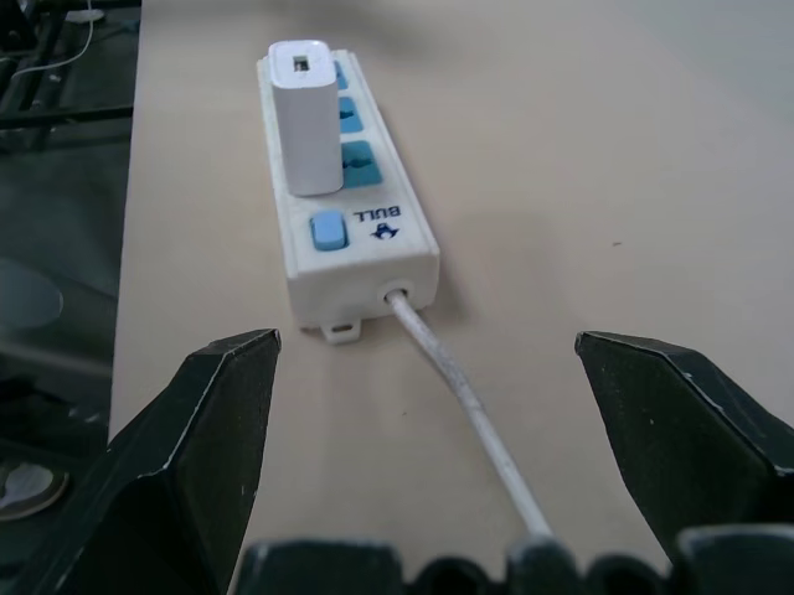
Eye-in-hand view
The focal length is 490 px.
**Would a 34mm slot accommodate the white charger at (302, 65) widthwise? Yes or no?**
yes

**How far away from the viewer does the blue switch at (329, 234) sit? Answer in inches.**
The camera is 6.8in from the blue switch at (329, 234).

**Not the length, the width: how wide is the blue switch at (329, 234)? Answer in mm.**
It measures about 12mm.

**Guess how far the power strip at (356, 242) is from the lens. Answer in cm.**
It's roughly 17.8cm from the lens.

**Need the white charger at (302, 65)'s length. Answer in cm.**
Roughly 5.6cm at its longest.

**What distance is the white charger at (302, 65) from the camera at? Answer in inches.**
Estimated at 6.8in.

